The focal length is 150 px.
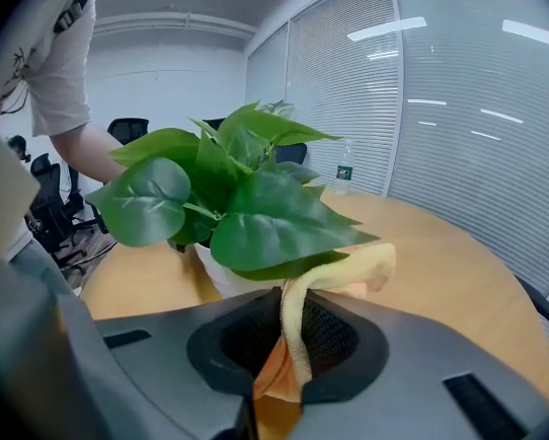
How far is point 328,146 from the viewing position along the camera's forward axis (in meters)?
1.00

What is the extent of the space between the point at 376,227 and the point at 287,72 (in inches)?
66.02

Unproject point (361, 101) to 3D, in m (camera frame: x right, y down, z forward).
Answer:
(0.512, -0.720, 0.693)

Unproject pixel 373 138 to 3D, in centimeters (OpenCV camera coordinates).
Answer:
(56.1, -47.1, 70.7)

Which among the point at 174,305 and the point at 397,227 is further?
the point at 397,227

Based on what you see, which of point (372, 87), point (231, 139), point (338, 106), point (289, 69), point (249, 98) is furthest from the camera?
point (249, 98)

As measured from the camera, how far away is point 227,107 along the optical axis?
78.28 inches

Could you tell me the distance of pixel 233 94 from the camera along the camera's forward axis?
1.93m

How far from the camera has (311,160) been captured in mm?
1180

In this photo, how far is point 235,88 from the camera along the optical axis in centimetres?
190.1

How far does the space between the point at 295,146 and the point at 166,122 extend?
2038mm

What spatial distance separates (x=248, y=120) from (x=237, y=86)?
2712mm

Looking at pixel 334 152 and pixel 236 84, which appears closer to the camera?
pixel 334 152

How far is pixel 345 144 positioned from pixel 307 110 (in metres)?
0.80

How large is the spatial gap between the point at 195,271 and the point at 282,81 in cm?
180.5

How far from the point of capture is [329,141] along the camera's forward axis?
0.98 meters

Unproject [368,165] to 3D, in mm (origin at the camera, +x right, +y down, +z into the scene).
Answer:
(555, -323, 781)

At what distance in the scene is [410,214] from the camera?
0.43 metres

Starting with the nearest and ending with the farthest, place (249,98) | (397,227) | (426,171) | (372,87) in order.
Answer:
(397,227)
(426,171)
(372,87)
(249,98)

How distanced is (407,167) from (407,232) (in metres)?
0.53

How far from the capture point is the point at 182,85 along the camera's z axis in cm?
164.9

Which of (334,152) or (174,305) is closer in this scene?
(174,305)

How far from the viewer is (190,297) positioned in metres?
0.18
